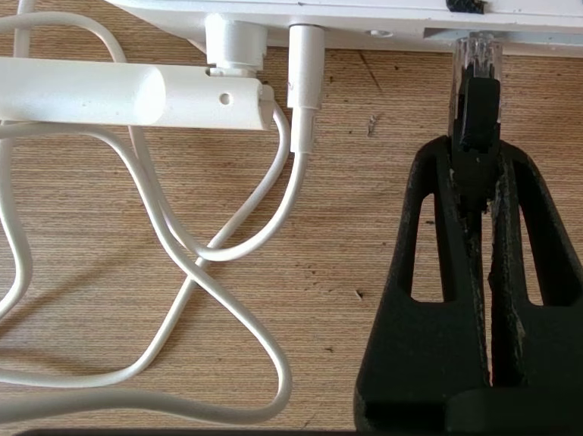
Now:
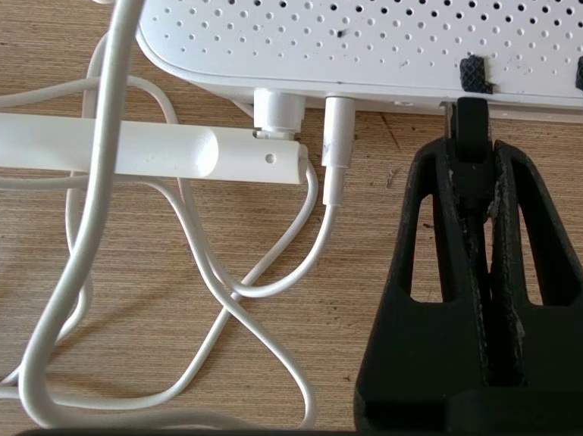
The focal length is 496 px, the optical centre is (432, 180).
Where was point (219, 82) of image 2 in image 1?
[158, 6]
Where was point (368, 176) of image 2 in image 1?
[347, 124]
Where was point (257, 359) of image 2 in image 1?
[229, 330]
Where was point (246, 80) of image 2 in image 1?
[190, 4]
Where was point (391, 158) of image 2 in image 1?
[372, 102]
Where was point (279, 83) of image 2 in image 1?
[230, 7]
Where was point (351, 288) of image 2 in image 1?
[330, 249]
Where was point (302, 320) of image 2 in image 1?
[277, 286]
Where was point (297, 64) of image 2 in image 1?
out of view
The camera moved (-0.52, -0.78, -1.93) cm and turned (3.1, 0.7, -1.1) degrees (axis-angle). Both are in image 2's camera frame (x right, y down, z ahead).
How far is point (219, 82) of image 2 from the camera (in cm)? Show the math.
Same point in image 1: (158, 6)
Lens distortion: small
Corrected for the turn = (158, 6) rotated by (-3.1, -0.7, 1.1) degrees = (158, 29)
Parallax in x = 158 - 219 = -61 px
Pixels from centre = 158 - 432 = -274 px
Depth = (focal length * move right - pixels from centre * move ahead) / parallax = (496 * (-0.52) - (-274) * (-1.93)) / (-61) = (-257.92 - 528.82) / (-61) = -786.74 / (-61) = 12.9 cm
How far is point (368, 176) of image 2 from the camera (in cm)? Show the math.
Same point in image 1: (347, 124)
Lens distortion: small
Corrected for the turn = (347, 124) rotated by (-3.1, -0.7, 1.1) degrees = (342, 149)
Parallax in y = 149 - 176 = -27 px
Pixels from centre = 149 - 180 = -31 px
Depth = (focal length * move down - pixels from centre * move ahead) / parallax = (496 * (-0.78) - (-31) * (-1.93)) / (-27) = (-386.88 - 59.83) / (-27) = -446.71 / (-27) = 16.5 cm
